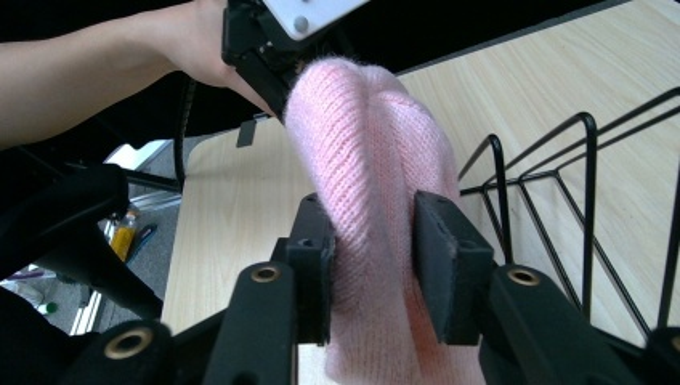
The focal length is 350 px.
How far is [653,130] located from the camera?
0.296 meters

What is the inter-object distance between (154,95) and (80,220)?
947 mm

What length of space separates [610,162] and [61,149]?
66.85 inches

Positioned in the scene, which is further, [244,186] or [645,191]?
[244,186]

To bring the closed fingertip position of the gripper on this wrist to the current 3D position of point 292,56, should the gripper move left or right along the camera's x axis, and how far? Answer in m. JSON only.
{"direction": "left", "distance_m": 0.036}

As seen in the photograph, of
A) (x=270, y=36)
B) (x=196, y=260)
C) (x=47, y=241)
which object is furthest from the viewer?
(x=47, y=241)

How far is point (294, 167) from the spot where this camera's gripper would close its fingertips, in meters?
0.295

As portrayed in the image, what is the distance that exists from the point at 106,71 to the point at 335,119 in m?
0.268

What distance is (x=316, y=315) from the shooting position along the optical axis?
0.077 meters

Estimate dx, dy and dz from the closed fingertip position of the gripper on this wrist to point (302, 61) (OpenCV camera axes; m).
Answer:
(-0.032, -0.092, 0.109)

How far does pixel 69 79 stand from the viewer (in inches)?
10.79

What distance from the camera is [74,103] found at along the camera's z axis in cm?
29.5

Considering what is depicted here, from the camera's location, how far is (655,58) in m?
0.337

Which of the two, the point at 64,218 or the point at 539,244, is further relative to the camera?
the point at 64,218

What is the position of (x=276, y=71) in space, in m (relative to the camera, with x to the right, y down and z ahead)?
(-0.037, -0.073, 0.207)

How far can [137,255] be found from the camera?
4.527 feet

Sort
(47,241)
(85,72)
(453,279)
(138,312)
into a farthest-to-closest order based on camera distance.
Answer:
(138,312) → (47,241) → (85,72) → (453,279)

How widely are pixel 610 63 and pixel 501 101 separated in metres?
0.111

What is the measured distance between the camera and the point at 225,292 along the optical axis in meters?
0.333

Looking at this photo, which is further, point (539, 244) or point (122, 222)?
point (122, 222)

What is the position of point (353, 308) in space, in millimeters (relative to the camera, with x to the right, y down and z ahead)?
(4, 30, 91)

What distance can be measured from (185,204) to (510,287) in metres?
0.416

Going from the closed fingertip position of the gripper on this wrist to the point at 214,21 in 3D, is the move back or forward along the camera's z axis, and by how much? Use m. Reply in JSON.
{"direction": "forward", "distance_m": 0.113}

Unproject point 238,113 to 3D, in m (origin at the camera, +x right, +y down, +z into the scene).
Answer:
(-0.375, -0.301, 1.299)

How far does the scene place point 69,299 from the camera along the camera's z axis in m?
1.373

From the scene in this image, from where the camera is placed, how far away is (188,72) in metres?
0.251

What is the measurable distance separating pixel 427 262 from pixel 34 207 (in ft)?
1.680
